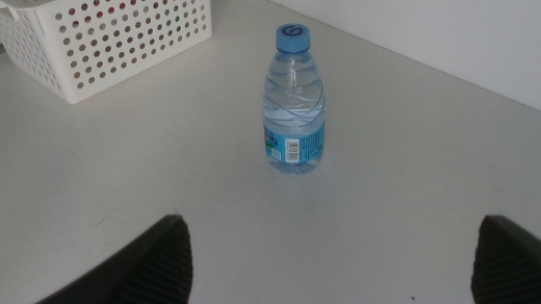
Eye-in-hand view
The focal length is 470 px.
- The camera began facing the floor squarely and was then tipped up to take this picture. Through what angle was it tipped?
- 47 degrees
